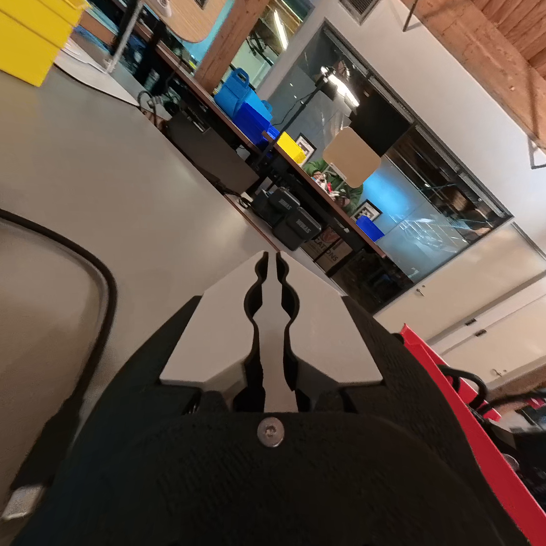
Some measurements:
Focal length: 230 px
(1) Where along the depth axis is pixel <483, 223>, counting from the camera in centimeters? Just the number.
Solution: 329.6
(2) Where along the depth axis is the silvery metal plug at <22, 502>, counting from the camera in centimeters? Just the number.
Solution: 7.7
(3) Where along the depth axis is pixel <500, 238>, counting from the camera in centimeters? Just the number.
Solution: 328.2
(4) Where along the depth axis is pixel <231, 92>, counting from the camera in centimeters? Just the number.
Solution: 185.2
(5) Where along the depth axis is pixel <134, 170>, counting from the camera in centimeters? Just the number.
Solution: 28.3
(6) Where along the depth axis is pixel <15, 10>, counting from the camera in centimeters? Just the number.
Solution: 20.3
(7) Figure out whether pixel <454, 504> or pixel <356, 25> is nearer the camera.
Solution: pixel <454, 504>
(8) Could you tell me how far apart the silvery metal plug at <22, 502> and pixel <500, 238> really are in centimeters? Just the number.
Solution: 466.6
